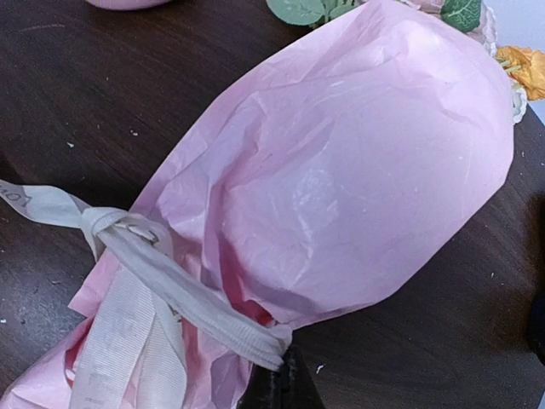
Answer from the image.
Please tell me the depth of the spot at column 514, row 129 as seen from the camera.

That's 11.4 inches.

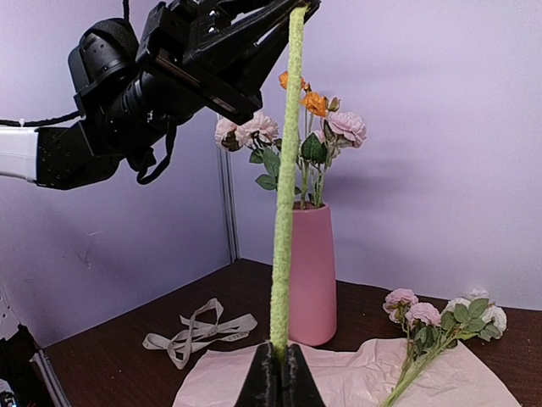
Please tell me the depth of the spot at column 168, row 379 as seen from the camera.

That's 16.6 inches.

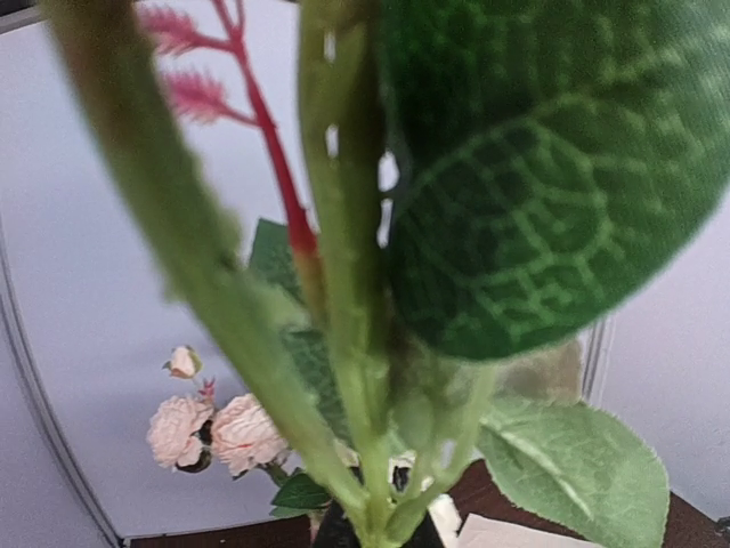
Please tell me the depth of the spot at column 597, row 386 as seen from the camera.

That's 35.1 inches.

